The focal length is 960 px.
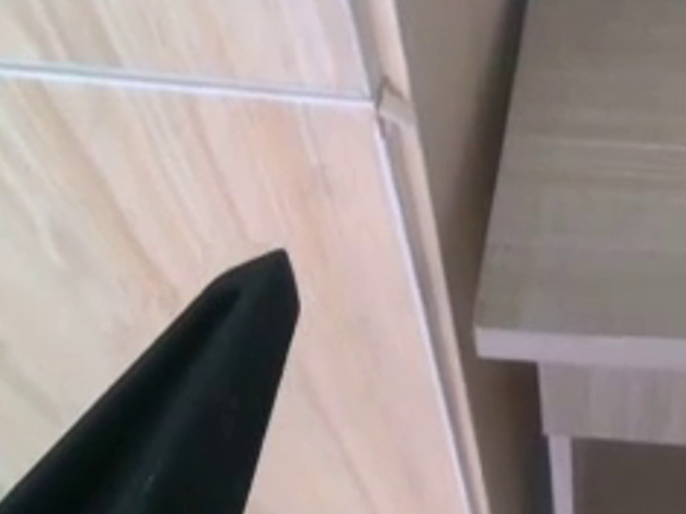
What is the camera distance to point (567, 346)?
18.86 inches

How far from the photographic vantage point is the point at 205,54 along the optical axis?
44.2 centimetres

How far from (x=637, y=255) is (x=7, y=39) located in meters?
0.31

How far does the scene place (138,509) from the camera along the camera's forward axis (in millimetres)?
92

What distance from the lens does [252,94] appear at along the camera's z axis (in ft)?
1.50

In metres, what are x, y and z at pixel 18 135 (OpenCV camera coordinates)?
(-0.154, -0.058, 0.527)

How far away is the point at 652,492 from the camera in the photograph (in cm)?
101.2

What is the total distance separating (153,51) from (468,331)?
26.4 cm

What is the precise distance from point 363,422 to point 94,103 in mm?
309

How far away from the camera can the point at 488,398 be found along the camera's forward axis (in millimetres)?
720

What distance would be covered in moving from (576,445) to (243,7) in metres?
0.40

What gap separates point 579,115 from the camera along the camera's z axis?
1.840 feet

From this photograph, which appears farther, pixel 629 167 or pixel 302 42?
pixel 629 167

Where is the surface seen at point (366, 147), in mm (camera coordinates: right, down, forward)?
(12, -50, 461)

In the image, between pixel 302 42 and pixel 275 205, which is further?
pixel 275 205

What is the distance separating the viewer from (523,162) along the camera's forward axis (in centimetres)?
54.6

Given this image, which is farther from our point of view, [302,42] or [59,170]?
[59,170]

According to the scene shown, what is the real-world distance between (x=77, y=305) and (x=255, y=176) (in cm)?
20.7

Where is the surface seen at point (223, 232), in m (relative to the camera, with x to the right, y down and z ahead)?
(-0.061, -0.012, 0.547)

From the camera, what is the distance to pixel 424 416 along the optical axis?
66.9cm

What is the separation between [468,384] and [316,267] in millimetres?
153
